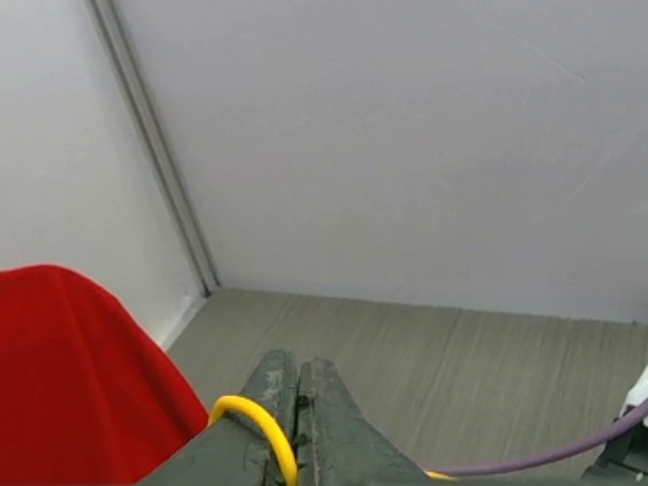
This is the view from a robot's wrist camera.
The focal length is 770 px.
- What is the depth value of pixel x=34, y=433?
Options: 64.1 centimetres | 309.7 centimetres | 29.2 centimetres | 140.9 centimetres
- 64.1 centimetres
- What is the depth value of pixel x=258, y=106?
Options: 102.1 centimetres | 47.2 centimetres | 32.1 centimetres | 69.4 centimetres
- 102.1 centimetres
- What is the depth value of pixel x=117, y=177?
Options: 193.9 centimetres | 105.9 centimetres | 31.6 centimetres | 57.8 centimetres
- 105.9 centimetres
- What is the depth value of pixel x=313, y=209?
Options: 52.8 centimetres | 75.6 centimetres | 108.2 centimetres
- 108.2 centimetres
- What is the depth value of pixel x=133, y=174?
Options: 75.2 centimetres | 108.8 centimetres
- 108.8 centimetres
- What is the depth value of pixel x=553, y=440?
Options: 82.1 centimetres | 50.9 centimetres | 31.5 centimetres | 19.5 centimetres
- 82.1 centimetres
